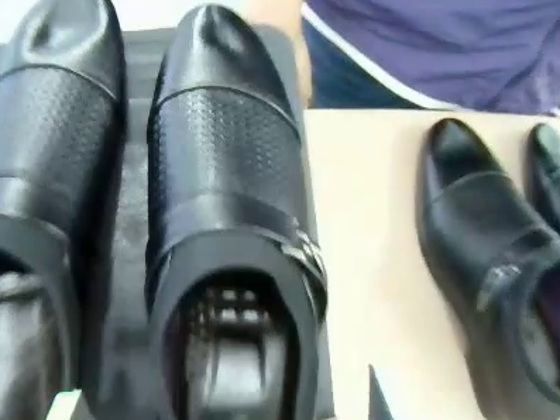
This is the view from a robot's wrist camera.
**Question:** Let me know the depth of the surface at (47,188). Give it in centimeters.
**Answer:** Estimated at 19.5 centimeters.

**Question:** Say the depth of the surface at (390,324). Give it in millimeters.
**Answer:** 380 millimeters.

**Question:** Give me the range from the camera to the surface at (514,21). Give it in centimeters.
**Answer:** Depth: 39.7 centimeters.

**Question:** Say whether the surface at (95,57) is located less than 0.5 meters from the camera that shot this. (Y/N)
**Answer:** Y

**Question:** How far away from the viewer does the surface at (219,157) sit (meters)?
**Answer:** Looks like 0.221 meters.

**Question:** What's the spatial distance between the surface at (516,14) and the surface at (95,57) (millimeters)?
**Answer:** 349 millimeters

